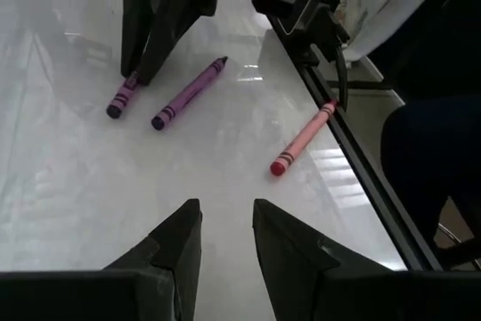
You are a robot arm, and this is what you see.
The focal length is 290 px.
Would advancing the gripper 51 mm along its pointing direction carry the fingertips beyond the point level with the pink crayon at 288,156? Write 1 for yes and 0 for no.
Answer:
0
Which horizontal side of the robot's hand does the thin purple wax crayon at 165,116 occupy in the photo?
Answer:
left
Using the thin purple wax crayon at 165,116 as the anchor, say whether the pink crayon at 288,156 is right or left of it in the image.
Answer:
right
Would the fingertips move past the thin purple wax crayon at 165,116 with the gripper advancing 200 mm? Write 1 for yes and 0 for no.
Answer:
1
